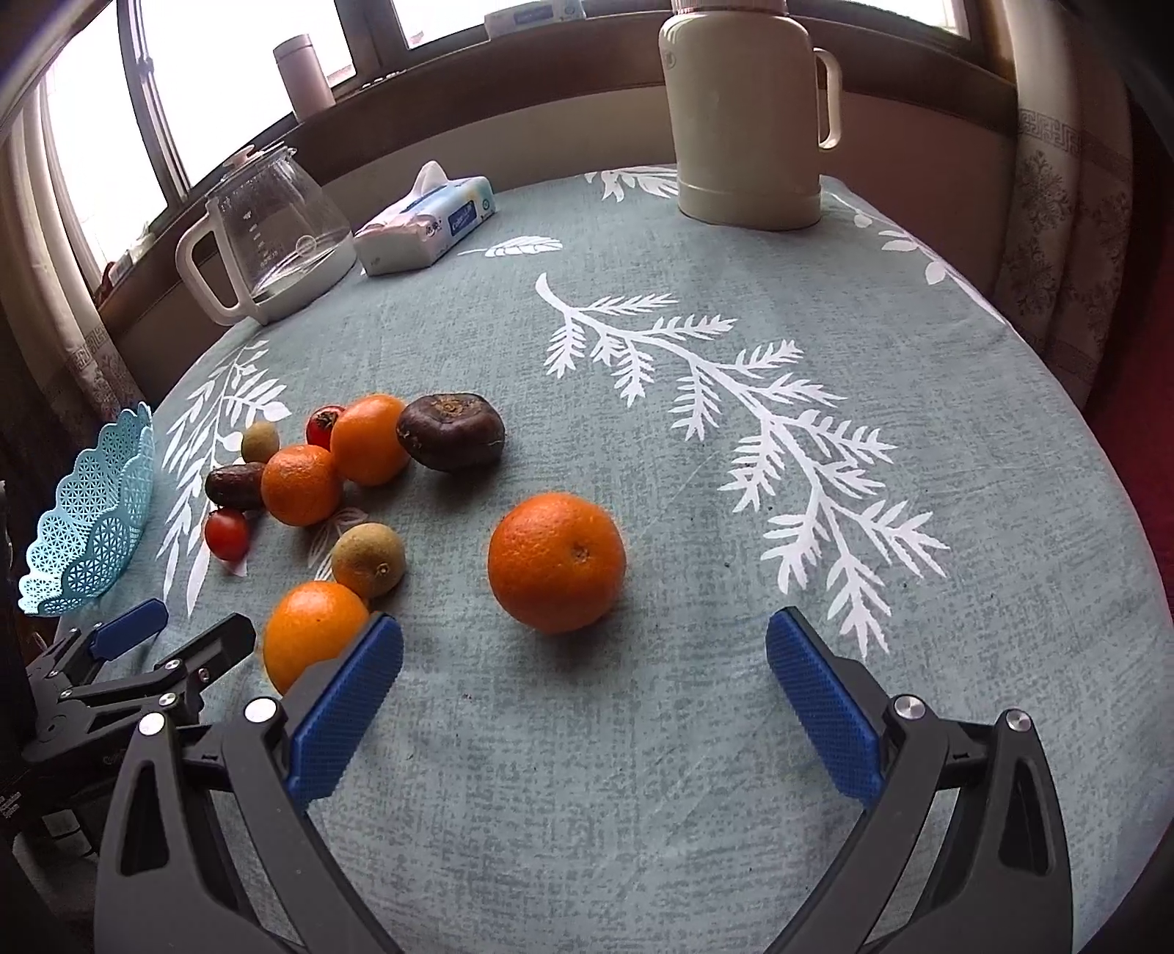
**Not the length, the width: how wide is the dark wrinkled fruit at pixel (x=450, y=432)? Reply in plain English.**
roughly 4.3 centimeters

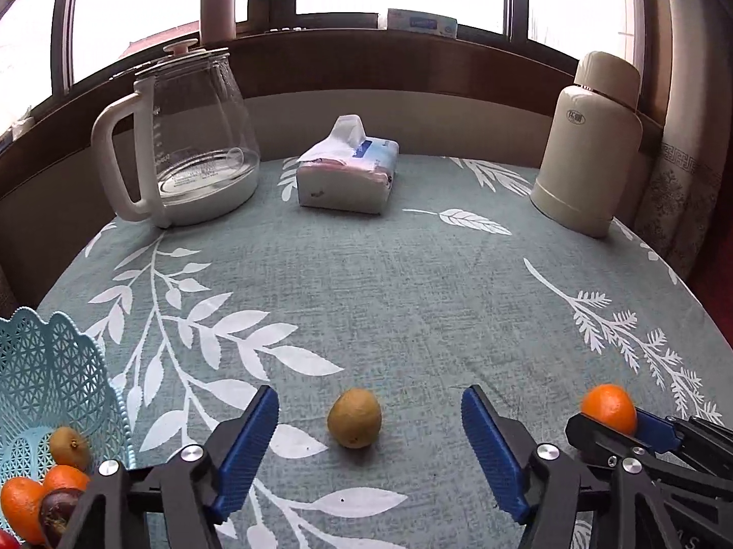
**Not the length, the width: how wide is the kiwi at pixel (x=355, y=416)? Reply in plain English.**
roughly 2.7 centimeters

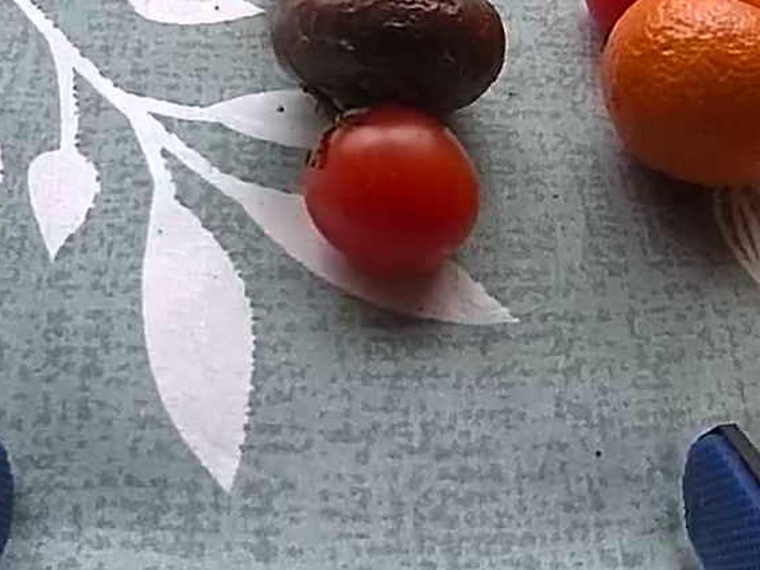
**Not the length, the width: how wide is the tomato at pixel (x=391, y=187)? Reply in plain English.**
roughly 2.7 centimeters

